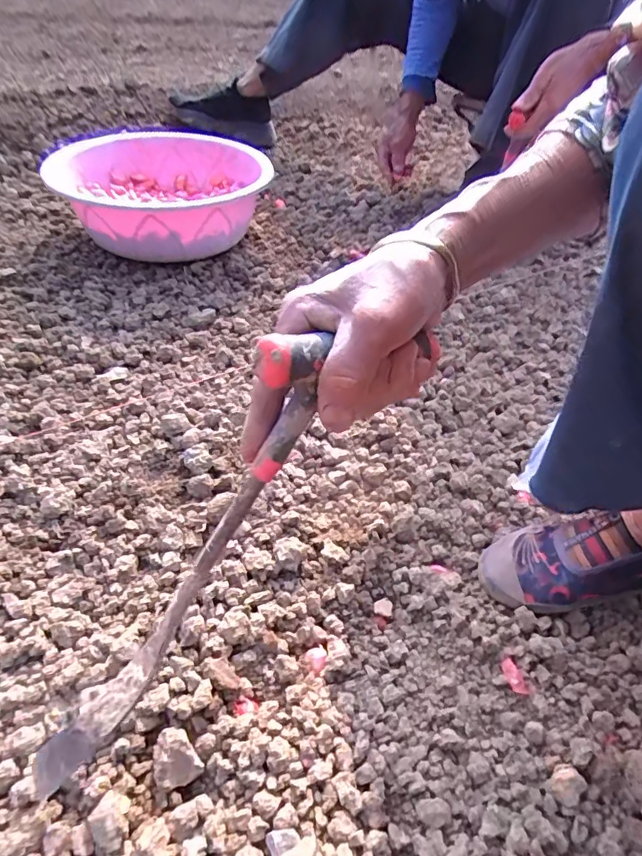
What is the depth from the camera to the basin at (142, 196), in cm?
91.3
